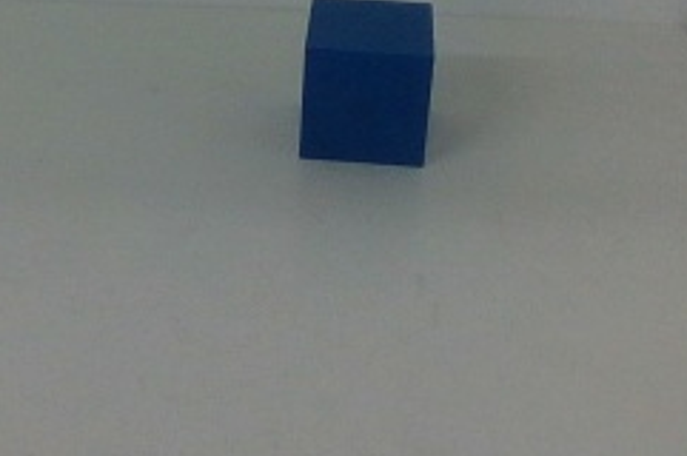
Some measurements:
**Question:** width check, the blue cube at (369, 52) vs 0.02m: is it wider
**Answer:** Yes

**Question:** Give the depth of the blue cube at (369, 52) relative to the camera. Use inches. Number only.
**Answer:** 19.3

